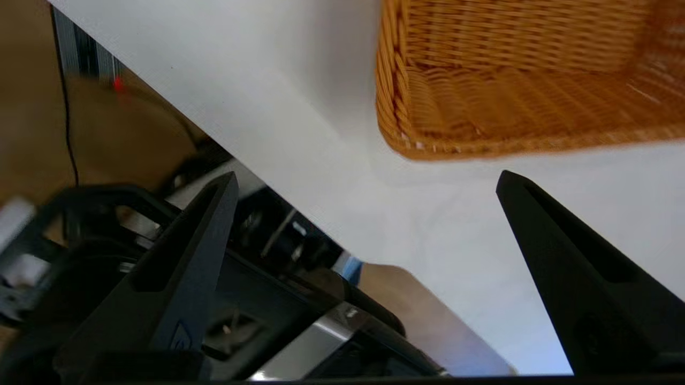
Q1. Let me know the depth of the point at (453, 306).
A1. 0.389m.

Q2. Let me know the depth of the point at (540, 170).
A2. 0.327m.

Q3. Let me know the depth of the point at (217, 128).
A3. 0.230m.

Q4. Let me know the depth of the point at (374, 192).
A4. 0.288m.

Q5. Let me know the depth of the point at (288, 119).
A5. 0.240m.

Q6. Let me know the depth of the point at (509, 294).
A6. 0.407m.

